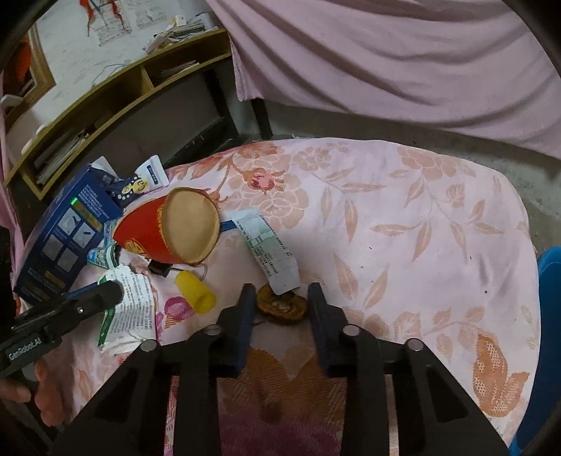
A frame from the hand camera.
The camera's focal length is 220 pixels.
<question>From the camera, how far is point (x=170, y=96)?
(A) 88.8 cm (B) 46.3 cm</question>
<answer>A</answer>
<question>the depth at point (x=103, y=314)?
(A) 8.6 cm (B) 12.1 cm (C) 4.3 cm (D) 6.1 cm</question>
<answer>B</answer>
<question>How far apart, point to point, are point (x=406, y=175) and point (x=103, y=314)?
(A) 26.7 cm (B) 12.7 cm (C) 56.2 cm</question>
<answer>A</answer>
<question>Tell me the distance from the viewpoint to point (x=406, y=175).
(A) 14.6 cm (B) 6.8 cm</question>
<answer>A</answer>
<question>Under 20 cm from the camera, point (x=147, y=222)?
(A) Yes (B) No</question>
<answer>A</answer>
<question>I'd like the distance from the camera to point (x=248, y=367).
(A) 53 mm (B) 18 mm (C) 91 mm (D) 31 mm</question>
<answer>C</answer>
